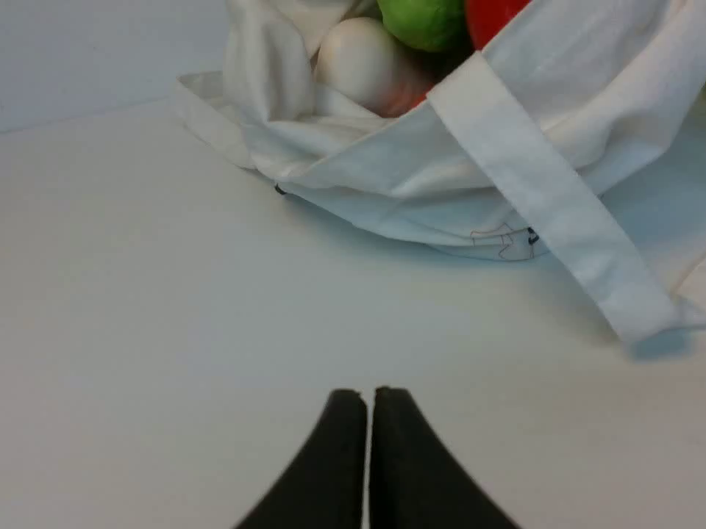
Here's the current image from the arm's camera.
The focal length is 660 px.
the surface at (440, 300) vs the surface at (356, 436) depth delta (cm): 23.7
real distance the surface at (223, 36) to the surface at (148, 454) (cm): 37.0
lens-to-surface at (387, 259) distance (cm): 36.2
